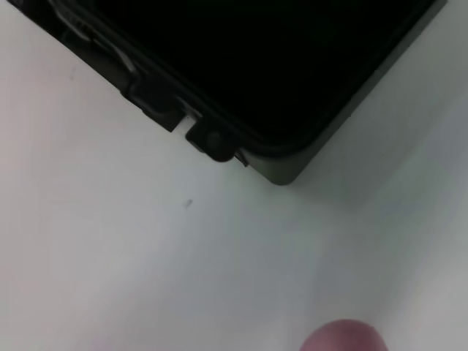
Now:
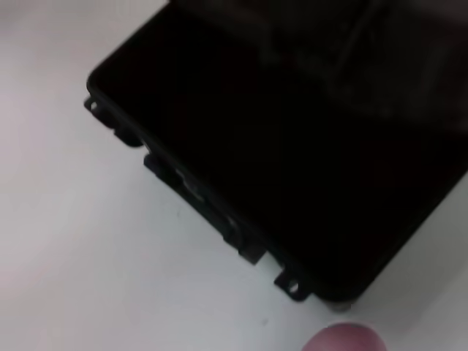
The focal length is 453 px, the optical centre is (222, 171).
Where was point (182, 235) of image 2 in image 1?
[78, 101]
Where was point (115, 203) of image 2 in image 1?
out of view
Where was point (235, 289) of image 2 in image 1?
[150, 166]
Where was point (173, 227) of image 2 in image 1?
[65, 91]
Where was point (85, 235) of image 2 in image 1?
out of view
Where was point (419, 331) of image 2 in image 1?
[380, 201]
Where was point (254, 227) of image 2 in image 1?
[155, 62]
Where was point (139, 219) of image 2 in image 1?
[19, 84]
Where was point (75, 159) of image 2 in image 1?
out of view
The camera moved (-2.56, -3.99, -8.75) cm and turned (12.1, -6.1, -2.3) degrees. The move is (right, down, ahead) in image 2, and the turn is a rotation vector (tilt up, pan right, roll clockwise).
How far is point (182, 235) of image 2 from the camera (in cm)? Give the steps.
In image 1: (78, 101)
Lens distortion: small
Without the rotation = (78, 101) rotated by (-12.1, 6.1, 2.3) degrees = (132, 193)
Disparity in x = 132 - 182 = -50 px
Pixels from centre = 132 - 222 = -90 px
Depth = (focal length × move right - pixels from centre × move ahead) / disparity = (453 × (-2.56) - (-90) × (-8.75)) / (-50) = (-1159.68 - 787.5) / (-50) = -1947.18 / (-50) = 38.9 cm
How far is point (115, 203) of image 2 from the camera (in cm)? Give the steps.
In image 1: out of view, so can't triangulate
Estimated depth ≈ 42.7 cm
